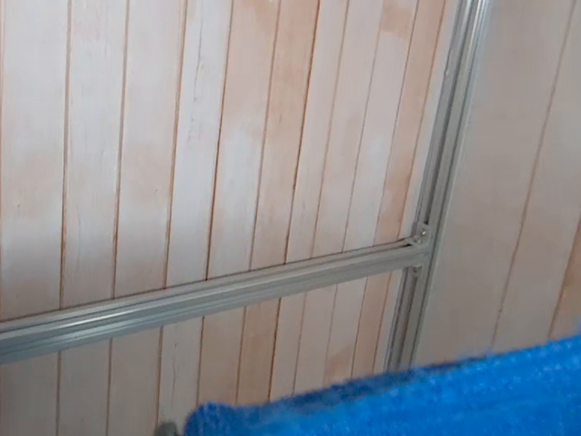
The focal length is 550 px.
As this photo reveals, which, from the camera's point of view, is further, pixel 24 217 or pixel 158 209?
pixel 158 209

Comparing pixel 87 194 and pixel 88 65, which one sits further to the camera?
pixel 87 194

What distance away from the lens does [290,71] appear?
0.748 m

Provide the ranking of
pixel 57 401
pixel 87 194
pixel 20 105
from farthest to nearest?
1. pixel 57 401
2. pixel 87 194
3. pixel 20 105

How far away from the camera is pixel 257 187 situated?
78.2 centimetres

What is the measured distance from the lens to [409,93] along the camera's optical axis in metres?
0.904

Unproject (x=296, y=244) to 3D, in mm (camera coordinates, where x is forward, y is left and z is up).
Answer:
(866, -1, -34)

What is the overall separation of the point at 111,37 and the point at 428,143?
585 mm

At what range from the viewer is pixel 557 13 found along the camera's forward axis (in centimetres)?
84.2

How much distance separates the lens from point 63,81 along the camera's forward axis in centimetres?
55.1

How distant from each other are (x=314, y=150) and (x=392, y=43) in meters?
0.194

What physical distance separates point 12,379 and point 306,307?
1.508ft

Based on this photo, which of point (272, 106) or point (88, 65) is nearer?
point (88, 65)

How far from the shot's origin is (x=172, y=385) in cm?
80.1

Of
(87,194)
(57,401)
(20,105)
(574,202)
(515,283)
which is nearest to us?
(20,105)

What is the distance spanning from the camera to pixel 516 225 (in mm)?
932

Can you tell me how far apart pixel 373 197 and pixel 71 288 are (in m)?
0.502

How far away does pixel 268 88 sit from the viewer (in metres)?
0.735

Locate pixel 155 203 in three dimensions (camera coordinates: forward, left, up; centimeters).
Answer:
(68.2, 17.4, 1.7)

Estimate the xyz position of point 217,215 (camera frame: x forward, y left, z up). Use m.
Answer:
(0.754, 0.104, 0.004)

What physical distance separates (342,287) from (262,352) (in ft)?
0.562

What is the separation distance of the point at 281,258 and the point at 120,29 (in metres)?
0.415

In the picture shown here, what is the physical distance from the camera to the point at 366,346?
3.493ft
